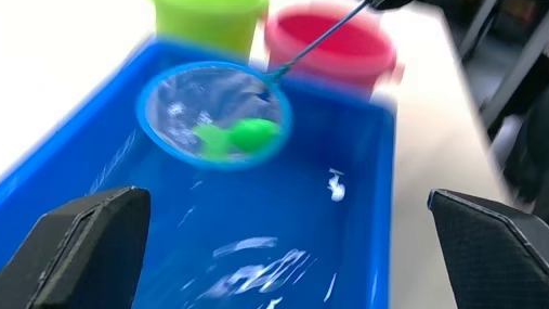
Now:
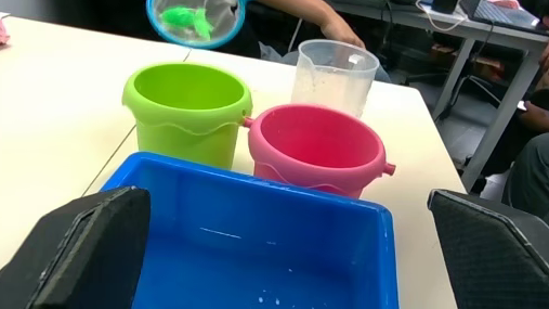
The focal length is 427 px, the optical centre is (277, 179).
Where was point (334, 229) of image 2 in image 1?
[341, 125]
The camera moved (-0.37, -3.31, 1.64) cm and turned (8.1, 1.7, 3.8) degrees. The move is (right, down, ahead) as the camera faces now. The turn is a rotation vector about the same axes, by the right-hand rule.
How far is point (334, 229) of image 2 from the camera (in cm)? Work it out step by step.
Match in image 1: (341, 125)
Lens distortion: small
Corrected for the turn = (341, 125) rotated by (-8.1, -1.7, -3.8) degrees = (326, 182)
Parallax in y = 182 − 229 = -47 px
Pixels from centre = 182 − 179 = 3 px
Depth = (focal length × move down − pixels from centre × move ahead) / parallax = (427 × (-3.31) − 3 × 1.64) / (-47) = (-1413.37 − 4.92) / (-47) = -1418.29 / (-47) = 30.2 cm
